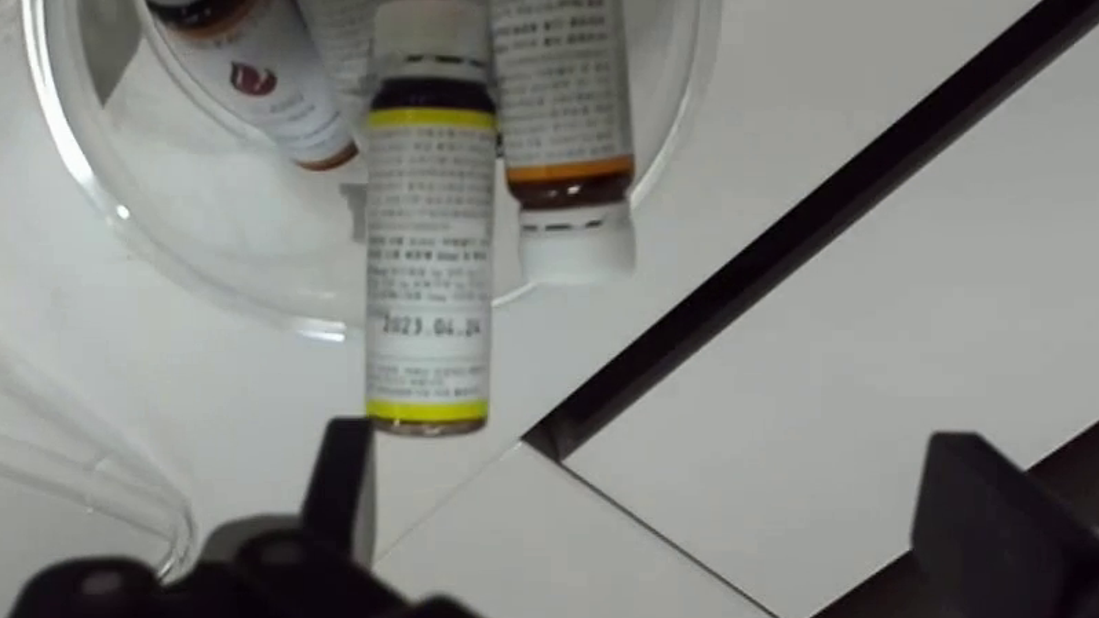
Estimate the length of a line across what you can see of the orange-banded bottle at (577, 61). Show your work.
Physical span: about 2.5 cm
Edges: (494, 67), (627, 59)
Apparent span = sqrt((627 - 494)^2 + (67 - 59)^2) = 133 px
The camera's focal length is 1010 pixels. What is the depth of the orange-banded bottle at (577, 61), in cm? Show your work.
Distance = focal length * physical span / apparent span = 1010 * 2.5 / 133 = 19.0 cm
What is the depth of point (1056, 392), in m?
0.36
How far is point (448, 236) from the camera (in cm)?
18.7
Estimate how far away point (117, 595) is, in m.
0.10
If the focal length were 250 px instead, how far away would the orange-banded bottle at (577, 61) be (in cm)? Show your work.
Distance = focal length * physical span / apparent span = 250 * 2.5 / 133 = 4.7 cm
